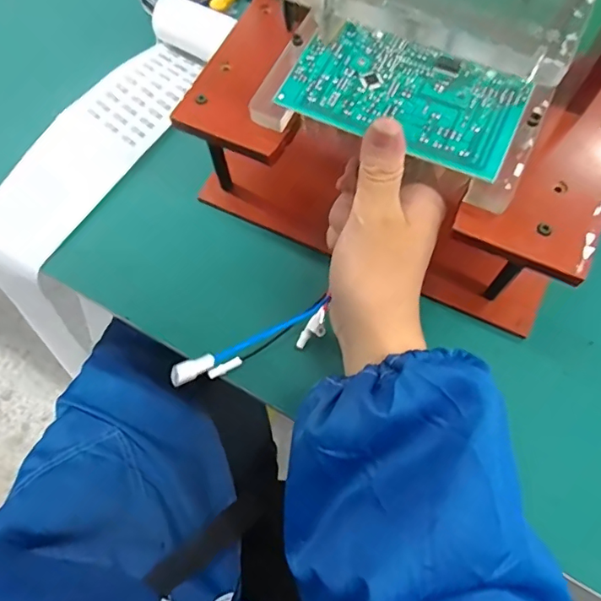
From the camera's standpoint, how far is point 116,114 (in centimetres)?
40.8

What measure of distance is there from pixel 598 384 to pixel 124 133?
0.391m

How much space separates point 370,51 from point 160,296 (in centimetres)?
23.1

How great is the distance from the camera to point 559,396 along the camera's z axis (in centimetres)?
33.0

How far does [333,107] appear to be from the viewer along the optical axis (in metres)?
0.282

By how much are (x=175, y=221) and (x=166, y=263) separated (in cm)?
3.4

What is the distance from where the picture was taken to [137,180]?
0.399 meters

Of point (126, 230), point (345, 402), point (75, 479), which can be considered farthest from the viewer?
point (75, 479)

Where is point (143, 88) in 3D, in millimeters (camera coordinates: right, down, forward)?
(-129, -175, 421)

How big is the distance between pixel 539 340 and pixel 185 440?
1.028 feet

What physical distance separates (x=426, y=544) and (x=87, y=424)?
36.7cm

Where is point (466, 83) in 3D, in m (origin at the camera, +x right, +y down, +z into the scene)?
(0.092, -0.121, 0.283)

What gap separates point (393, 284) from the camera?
280 mm

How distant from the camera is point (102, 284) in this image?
0.388 m

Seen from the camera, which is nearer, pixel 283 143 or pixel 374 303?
pixel 374 303

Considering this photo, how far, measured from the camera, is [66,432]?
490mm

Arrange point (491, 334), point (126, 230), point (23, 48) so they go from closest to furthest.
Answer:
point (491, 334) → point (126, 230) → point (23, 48)

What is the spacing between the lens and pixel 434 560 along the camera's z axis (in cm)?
22.0

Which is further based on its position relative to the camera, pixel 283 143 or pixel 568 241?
pixel 283 143

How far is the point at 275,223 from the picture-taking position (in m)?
0.402

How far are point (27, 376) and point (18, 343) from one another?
0.263 ft

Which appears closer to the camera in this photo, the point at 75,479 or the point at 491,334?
the point at 491,334

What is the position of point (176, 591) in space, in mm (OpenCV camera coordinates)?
(-92, 217, 380)
